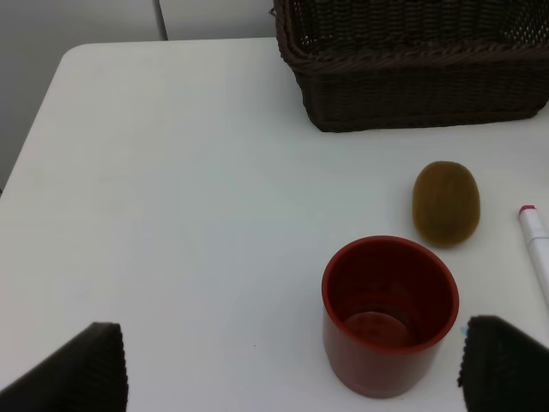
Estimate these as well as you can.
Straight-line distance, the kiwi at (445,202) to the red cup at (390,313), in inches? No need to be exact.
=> 4 in
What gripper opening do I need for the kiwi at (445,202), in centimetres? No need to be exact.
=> 5 cm
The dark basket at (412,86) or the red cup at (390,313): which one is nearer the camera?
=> The red cup
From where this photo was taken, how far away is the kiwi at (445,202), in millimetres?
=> 439 mm
